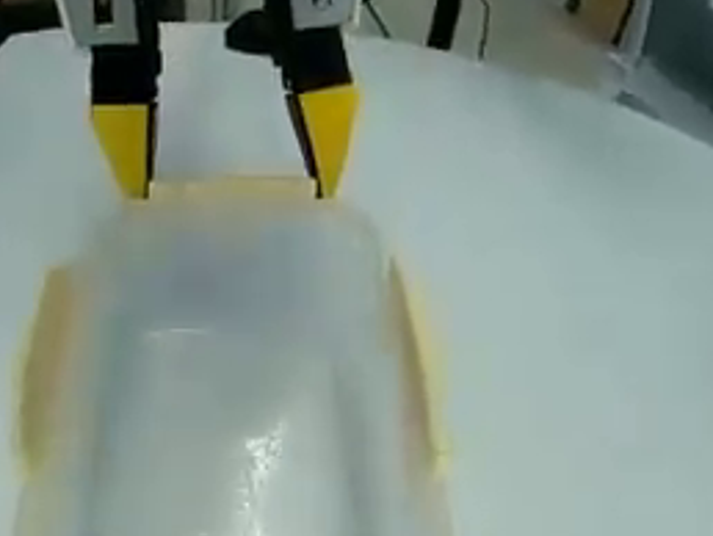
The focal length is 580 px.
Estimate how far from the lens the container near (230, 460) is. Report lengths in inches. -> Maybe 7.8 inches.
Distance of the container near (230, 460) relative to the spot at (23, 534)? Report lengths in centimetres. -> Around 8.4 centimetres.
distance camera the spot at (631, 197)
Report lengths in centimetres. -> The depth is 47.8 centimetres.
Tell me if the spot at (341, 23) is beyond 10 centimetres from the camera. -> Yes
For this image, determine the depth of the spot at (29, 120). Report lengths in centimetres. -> The spot at (29, 120) sits about 39.0 centimetres away.
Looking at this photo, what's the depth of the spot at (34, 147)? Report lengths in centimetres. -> The depth is 35.9 centimetres.
